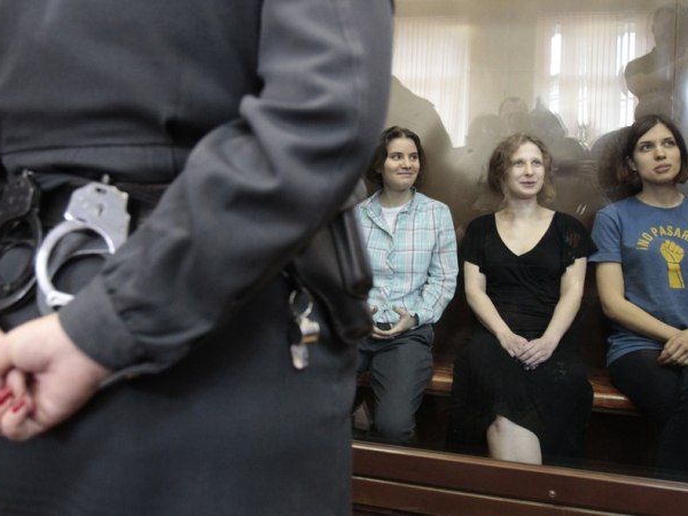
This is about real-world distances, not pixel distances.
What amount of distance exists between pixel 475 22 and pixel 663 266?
3.36ft

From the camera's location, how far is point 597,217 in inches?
87.0

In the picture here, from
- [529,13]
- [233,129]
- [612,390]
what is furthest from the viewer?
[529,13]

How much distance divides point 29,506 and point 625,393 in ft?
5.84

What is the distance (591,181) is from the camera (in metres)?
2.28

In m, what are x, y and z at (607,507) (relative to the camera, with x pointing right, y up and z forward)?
(0.61, -0.58, 1.68)

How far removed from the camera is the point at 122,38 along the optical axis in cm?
55

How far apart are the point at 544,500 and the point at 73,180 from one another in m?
1.52

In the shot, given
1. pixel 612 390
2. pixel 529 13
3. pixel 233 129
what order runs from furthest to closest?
pixel 529 13 → pixel 612 390 → pixel 233 129

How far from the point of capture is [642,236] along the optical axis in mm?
2086

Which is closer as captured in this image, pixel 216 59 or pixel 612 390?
pixel 216 59

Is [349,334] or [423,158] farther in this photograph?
[423,158]

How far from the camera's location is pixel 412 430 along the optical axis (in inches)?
80.0

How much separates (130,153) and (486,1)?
2.14 metres

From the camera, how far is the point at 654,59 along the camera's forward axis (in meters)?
2.23

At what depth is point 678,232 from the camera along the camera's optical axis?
204 cm

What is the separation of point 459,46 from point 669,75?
26.5 inches

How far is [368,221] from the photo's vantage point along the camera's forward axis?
92.5 inches

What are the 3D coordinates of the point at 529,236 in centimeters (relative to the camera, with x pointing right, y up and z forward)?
(56, 6, 220)

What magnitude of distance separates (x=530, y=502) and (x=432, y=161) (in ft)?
3.85

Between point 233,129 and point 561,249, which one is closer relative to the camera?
point 233,129

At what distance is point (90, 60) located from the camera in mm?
550

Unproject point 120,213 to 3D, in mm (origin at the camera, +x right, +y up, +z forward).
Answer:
(-164, 32, 537)
